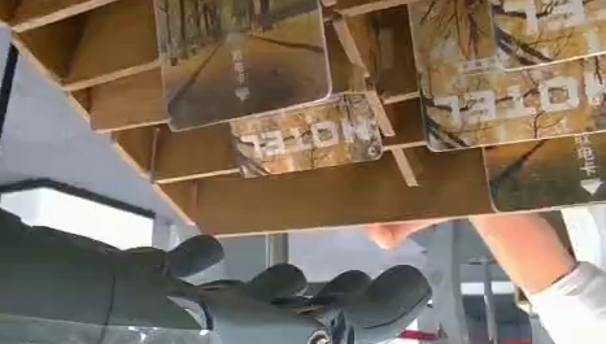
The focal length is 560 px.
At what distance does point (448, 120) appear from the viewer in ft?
0.527

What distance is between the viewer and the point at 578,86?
14.7cm

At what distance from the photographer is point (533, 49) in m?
0.129

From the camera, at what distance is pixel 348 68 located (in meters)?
0.164

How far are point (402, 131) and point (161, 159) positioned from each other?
3.96 inches

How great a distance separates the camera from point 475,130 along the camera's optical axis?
15.8cm

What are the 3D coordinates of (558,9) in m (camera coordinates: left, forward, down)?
(-0.058, 0.127, -0.037)

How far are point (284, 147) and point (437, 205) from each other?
0.057 m

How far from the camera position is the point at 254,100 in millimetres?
159

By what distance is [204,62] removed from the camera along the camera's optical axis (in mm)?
165

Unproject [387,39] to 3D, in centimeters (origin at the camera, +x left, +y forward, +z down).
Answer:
(-2.6, 17.1, -4.1)

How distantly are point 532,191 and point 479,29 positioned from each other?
0.050m

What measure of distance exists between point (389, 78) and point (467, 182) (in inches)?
1.96

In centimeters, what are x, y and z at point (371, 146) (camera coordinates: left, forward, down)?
(-2.2, 18.4, -0.9)

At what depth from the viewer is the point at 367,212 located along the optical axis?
207 millimetres

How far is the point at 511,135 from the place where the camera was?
154 millimetres
